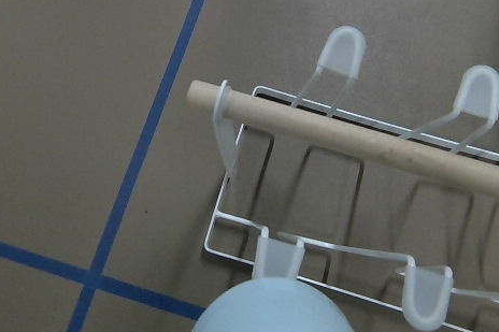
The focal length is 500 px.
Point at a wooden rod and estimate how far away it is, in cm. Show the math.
Position in the image: (461, 172)
Edge pixels: (407, 170), (415, 142)
Apparent size = sqrt((415 - 407)**2 + (170 - 142)**2) = 29 px
True size ~ 1.3 cm
Depth = focal length * true size / apparent size = 500 * 1.3 / 29 = 22.4 cm
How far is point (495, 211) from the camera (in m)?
0.37
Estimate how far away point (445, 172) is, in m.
0.21
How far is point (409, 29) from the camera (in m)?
0.42
